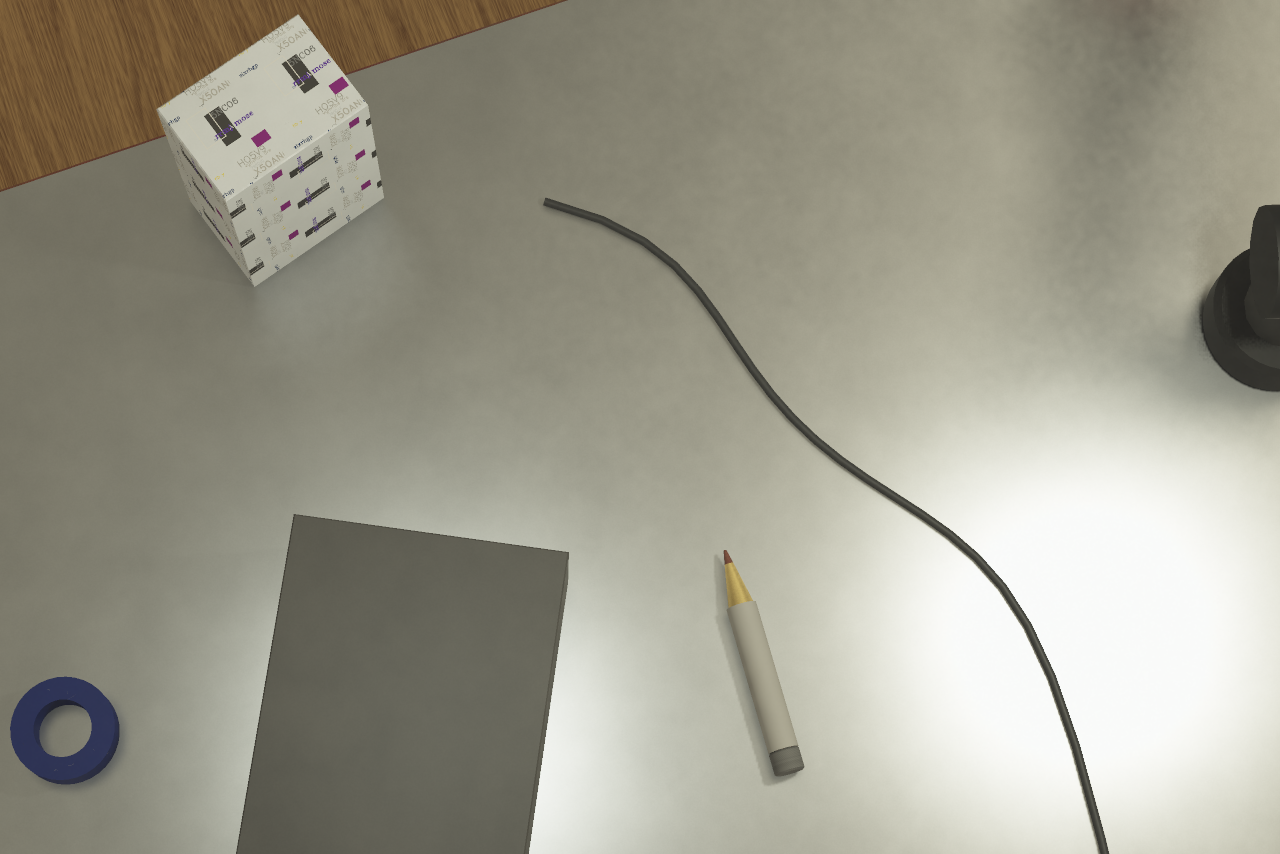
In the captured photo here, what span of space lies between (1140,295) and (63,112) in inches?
47.58

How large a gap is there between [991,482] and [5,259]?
58.7cm

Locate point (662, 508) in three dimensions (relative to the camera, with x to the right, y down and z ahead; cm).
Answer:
(1.3, 4.7, 165.1)

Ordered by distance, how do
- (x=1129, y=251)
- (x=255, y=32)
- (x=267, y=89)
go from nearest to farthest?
(x=267, y=89) < (x=1129, y=251) < (x=255, y=32)

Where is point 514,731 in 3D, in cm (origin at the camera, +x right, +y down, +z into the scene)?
(-6.7, 16.2, 153.4)

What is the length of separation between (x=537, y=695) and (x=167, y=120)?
0.36 m

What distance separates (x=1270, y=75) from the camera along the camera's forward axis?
1729 mm

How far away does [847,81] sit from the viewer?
172.1 centimetres

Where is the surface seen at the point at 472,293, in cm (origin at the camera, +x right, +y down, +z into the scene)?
(-9.8, -7.8, 168.1)

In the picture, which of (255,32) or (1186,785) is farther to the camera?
(255,32)

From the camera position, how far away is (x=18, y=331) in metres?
1.67

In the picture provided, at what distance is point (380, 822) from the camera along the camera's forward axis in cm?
151.9

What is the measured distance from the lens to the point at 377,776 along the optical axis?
152.6 centimetres

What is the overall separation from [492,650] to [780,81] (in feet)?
1.33

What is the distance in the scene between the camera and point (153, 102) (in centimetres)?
257.3

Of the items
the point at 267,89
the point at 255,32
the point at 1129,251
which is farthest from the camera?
the point at 255,32

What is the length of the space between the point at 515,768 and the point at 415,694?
0.07 metres

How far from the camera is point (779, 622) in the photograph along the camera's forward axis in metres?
1.64

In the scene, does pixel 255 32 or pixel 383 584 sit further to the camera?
pixel 255 32

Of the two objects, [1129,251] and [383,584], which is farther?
[1129,251]

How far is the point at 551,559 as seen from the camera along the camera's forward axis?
1558 millimetres

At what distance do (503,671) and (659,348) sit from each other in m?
0.24

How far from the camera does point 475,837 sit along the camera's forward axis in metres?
1.52
